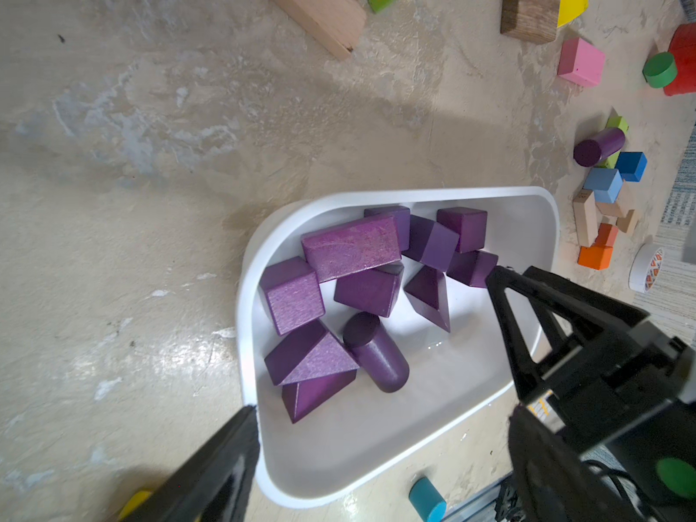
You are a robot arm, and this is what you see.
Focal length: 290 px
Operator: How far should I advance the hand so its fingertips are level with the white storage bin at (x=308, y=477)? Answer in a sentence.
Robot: The forward distance from the fingertips along the gripper's axis to the white storage bin at (x=308, y=477) is 3.4 centimeters.
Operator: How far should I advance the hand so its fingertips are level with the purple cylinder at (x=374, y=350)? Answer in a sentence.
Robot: The forward distance from the fingertips along the gripper's axis to the purple cylinder at (x=374, y=350) is 9.0 centimeters.
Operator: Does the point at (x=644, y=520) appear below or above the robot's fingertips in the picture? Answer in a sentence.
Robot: In the picture, the point at (x=644, y=520) is below the robot's fingertips.
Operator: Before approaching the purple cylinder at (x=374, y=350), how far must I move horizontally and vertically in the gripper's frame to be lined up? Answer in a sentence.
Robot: Aligning the claw with the purple cylinder at (x=374, y=350) in gripper coordinates takes 0.8 centimeters to the left and 6.0 centimeters down.
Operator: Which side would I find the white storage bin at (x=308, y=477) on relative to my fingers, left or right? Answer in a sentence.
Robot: The white storage bin at (x=308, y=477) lies to the gripper's left.
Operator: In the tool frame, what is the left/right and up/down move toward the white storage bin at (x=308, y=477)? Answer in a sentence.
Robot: In gripper coordinates, pointing the fingers straight at the white storage bin at (x=308, y=477) calls for a shift of 4.5 centimeters to the left and 9.7 centimeters down.
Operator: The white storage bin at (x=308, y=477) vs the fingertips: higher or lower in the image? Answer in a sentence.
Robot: The white storage bin at (x=308, y=477) is lower in the image.
